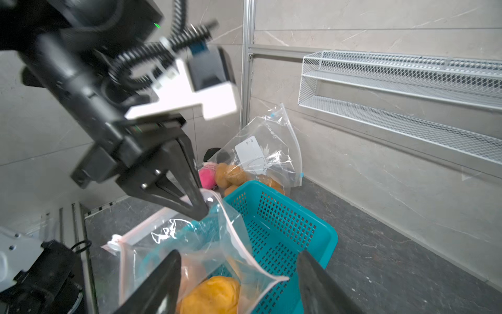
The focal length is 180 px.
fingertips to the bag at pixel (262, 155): 0.442 m
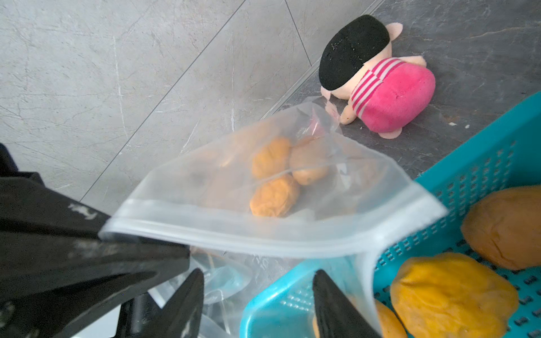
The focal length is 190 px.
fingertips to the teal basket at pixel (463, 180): 0.189 m
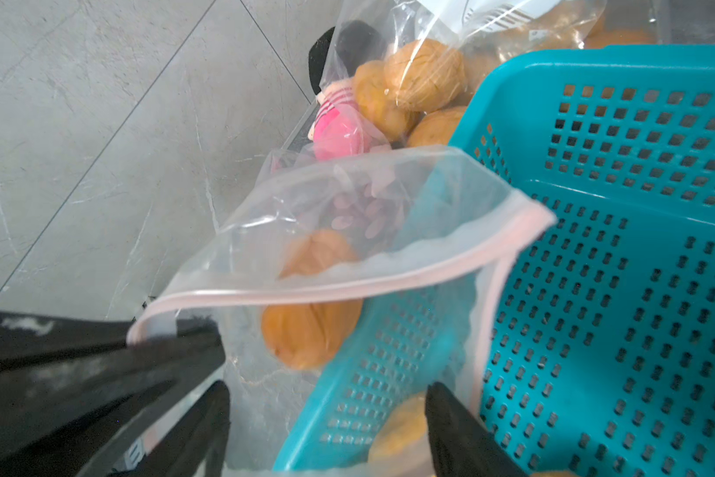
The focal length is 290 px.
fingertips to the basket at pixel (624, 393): 0.227 m
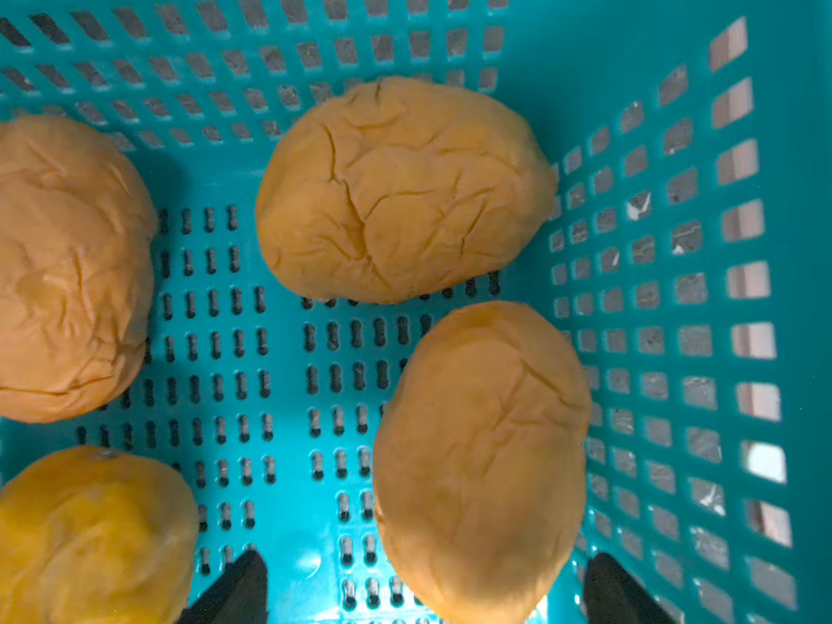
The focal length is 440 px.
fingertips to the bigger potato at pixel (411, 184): 0.087 m
